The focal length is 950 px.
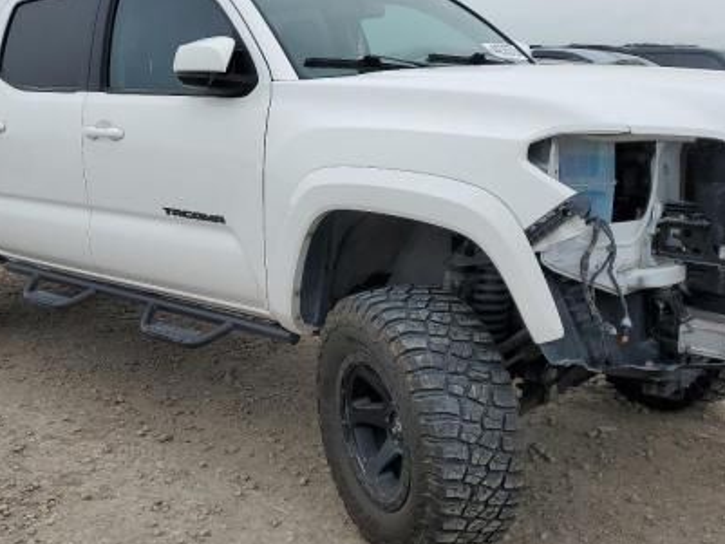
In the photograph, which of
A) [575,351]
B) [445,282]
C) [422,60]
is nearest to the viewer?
[575,351]

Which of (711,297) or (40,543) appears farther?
(40,543)

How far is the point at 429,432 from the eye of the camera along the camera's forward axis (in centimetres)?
280

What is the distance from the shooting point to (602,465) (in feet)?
13.0

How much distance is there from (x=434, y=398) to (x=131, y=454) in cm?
181

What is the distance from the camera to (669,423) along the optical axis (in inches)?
170

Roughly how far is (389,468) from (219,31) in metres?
1.78

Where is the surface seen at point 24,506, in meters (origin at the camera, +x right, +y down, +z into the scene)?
(-1.28, 0.89, 3.62)

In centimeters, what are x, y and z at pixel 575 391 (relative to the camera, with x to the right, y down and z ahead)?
(107, 60, 477)

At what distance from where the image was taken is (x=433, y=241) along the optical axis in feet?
11.1

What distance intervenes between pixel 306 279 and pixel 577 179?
1096mm

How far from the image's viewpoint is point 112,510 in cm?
359

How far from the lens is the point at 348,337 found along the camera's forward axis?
3114mm

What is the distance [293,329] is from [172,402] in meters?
1.46

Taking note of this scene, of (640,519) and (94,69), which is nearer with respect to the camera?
(640,519)

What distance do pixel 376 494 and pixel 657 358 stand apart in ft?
3.31

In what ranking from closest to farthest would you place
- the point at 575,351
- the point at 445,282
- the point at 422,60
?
1. the point at 575,351
2. the point at 445,282
3. the point at 422,60

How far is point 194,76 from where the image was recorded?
3353mm

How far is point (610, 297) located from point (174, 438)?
225 cm

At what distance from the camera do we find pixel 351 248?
350cm

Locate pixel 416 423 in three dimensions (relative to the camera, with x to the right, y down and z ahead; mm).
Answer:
(161, 450, 2826)

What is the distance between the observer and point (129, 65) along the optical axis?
13.3ft

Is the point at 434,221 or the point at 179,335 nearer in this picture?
the point at 434,221
